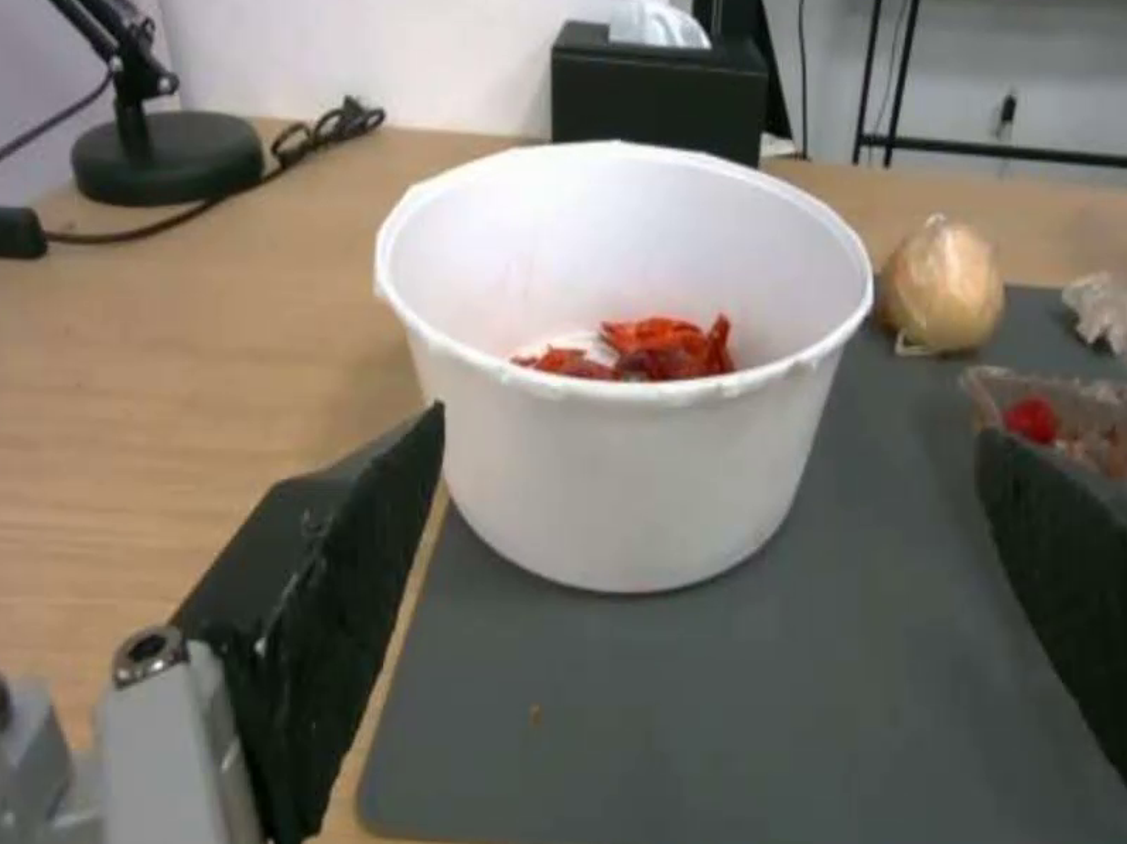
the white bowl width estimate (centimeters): 19.0
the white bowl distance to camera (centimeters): 25.5
